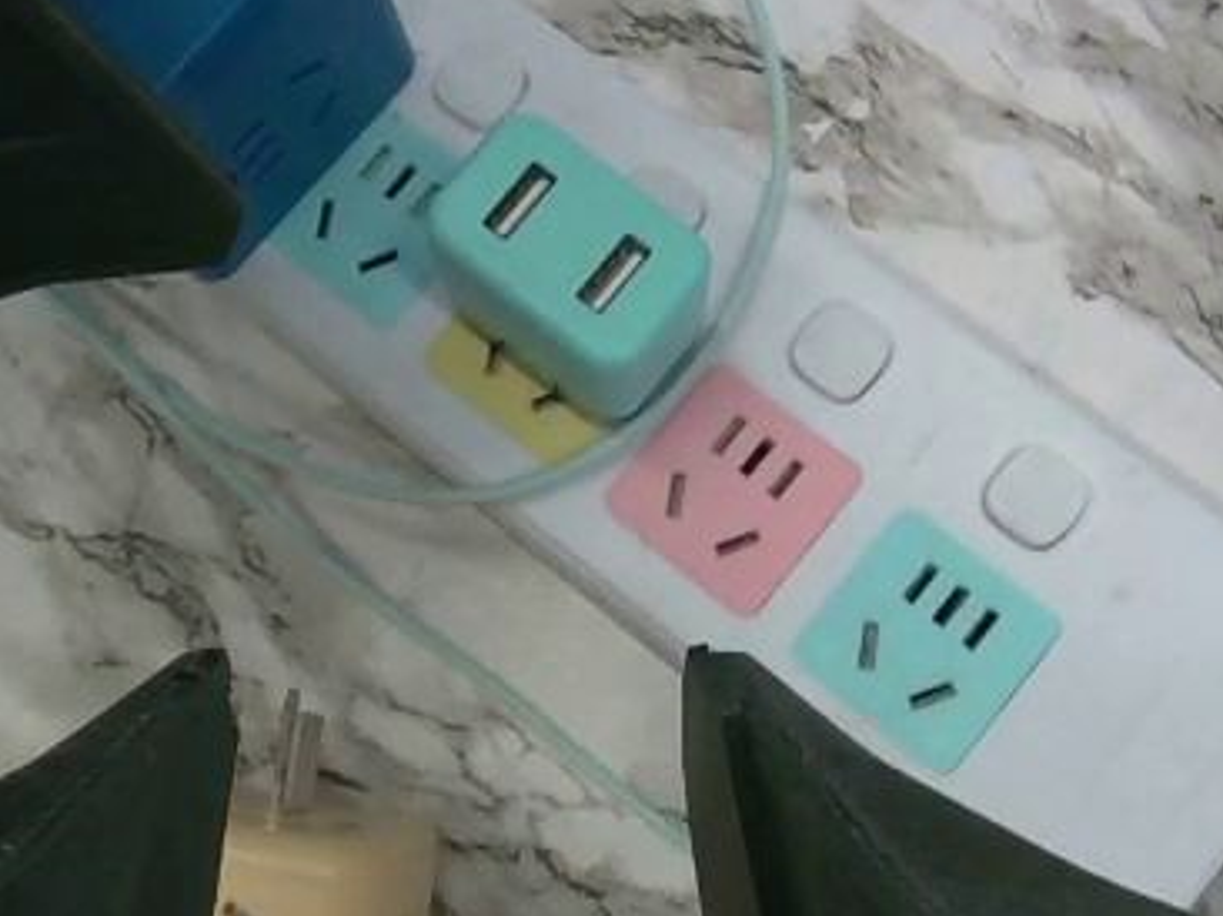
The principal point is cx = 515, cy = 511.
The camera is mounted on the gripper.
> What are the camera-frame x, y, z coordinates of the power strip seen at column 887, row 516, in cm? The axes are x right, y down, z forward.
6.4, 0.1, 22.6
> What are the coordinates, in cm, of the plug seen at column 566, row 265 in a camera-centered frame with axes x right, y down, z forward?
0.7, -3.6, 19.1
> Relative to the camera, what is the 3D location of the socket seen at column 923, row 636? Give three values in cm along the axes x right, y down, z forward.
6.9, 2.1, 22.2
